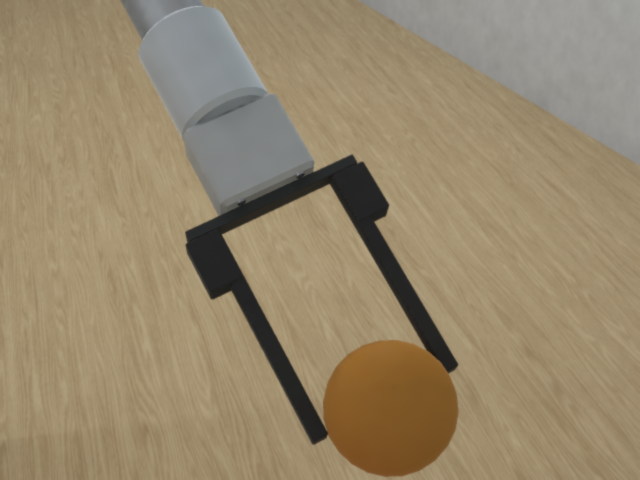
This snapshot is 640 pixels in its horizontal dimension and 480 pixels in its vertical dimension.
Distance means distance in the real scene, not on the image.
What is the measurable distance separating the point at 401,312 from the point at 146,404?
0.669m

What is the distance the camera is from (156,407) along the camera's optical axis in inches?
81.41

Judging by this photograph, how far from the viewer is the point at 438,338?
496 millimetres

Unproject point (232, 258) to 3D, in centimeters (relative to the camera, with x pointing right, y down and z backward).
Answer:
(-4.4, 0.9, -50.4)

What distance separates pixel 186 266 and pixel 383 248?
206.3 cm

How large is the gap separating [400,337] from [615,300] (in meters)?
0.583

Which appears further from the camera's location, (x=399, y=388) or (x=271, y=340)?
(x=271, y=340)

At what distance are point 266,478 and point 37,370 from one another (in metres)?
0.592

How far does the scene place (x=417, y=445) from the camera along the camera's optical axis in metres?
0.454

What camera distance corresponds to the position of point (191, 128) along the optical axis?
1.706 feet

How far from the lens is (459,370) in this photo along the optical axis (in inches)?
87.35

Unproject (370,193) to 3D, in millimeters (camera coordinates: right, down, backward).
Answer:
(26, -24, -521)

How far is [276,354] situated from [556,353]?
6.226 feet

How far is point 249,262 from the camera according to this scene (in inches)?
101.13

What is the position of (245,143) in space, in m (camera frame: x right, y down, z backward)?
(-0.039, -0.050, -0.517)

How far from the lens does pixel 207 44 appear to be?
0.526 meters

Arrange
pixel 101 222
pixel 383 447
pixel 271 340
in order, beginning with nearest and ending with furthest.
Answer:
pixel 383 447
pixel 271 340
pixel 101 222

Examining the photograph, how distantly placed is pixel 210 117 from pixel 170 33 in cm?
5.0

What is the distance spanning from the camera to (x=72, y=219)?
2.719 meters

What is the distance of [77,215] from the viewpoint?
273.9 cm

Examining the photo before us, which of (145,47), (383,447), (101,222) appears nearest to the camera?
(383,447)

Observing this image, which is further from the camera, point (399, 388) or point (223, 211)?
point (223, 211)

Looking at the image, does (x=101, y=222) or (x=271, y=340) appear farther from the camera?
(x=101, y=222)
